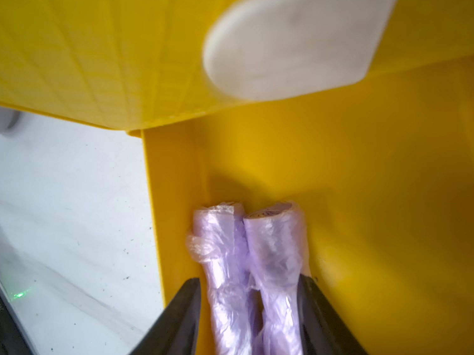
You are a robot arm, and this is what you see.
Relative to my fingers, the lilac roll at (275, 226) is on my right.
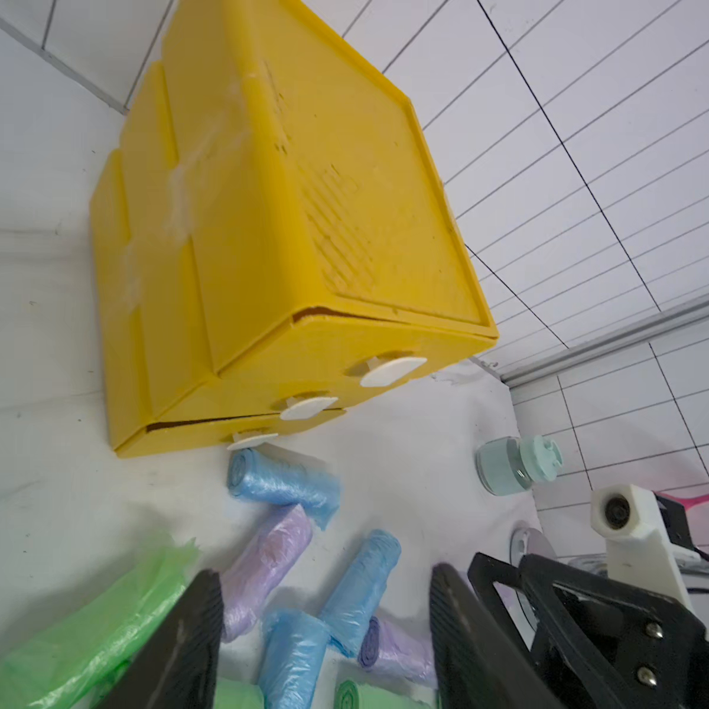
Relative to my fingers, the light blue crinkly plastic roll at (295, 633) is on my left.
